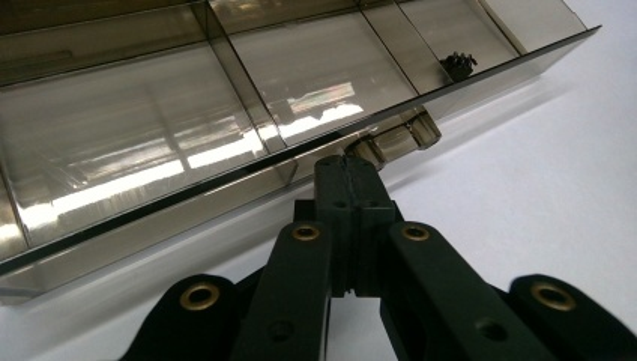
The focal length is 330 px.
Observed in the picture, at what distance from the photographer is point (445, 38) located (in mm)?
161

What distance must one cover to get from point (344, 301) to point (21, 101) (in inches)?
4.43

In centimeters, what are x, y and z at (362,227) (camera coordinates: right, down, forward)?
(0.9, 0.9, 6.5)

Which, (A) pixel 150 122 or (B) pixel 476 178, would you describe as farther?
(B) pixel 476 178

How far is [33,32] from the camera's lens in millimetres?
102

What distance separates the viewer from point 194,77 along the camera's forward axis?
4.62 inches

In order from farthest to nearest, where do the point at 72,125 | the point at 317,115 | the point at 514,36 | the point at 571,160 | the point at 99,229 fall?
the point at 514,36
the point at 571,160
the point at 317,115
the point at 72,125
the point at 99,229

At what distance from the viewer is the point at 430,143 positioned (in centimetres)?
10.7

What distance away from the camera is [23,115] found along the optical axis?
9.3 centimetres

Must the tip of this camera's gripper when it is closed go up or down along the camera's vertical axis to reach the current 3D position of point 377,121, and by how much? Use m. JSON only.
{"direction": "up", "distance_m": 0.025}

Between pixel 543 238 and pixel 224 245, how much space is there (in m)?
0.12

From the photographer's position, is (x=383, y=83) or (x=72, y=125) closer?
(x=72, y=125)

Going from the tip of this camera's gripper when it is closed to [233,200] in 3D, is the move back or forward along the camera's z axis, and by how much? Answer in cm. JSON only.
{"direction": "back", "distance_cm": 2.3}

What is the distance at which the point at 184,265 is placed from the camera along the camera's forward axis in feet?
0.30

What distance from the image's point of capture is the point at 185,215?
0.270 ft

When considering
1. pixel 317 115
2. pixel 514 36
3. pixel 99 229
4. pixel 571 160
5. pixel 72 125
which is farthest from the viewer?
pixel 514 36

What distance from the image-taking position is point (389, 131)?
103 millimetres

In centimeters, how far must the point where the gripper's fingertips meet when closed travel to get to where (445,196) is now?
4.0

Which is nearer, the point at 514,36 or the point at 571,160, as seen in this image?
the point at 571,160

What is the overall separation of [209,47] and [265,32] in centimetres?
2.4

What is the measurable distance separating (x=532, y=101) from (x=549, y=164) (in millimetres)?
35

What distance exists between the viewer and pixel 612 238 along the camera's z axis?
0.445 feet

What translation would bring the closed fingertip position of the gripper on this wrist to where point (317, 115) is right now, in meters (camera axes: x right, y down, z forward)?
(-0.010, -0.033, 0.012)

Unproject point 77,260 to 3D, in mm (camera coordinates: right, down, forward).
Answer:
(-54, 18, 72)

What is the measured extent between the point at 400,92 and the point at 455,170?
0.04 meters

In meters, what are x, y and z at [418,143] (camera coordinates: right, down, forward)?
(0.032, -0.012, 0.105)

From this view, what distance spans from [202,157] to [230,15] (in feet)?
0.22
